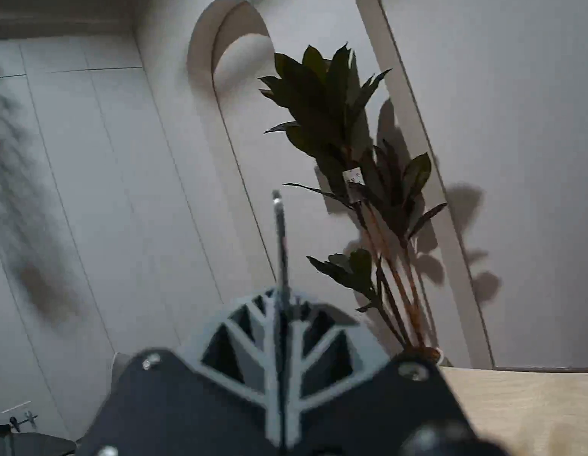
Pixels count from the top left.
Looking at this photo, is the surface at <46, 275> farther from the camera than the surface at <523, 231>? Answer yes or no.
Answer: Yes.
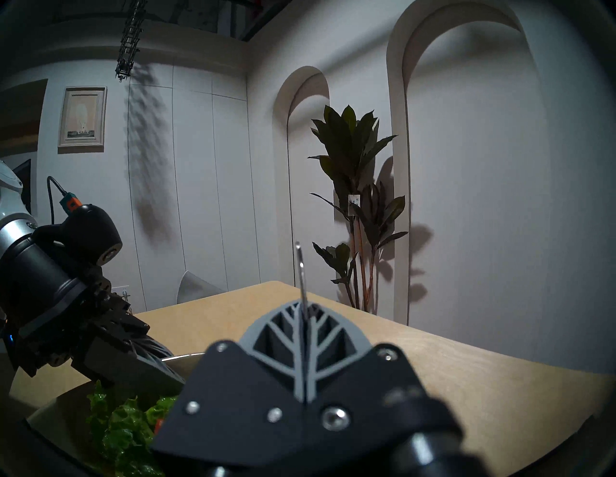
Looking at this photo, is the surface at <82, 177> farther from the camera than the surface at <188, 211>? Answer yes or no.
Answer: No.
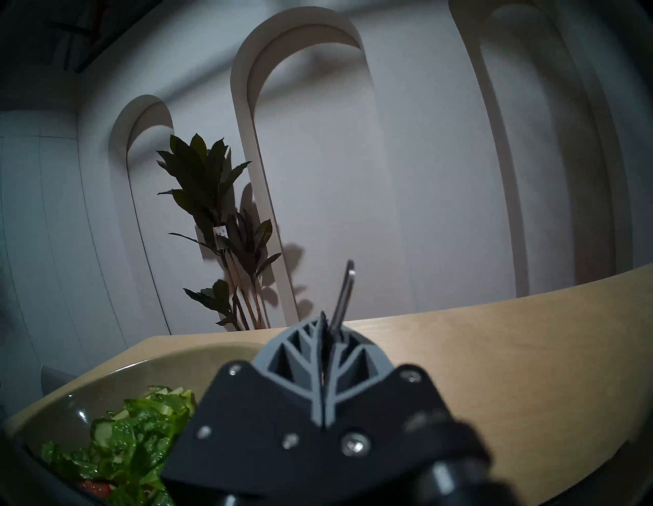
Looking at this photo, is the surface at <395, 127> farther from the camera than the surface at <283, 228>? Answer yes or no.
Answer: No.
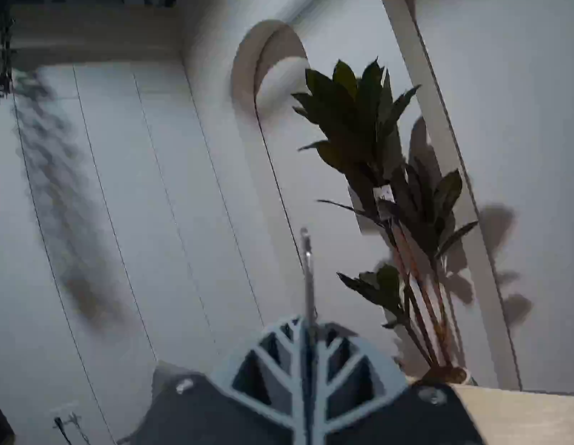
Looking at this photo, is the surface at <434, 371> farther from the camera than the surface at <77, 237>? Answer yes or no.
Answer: No.
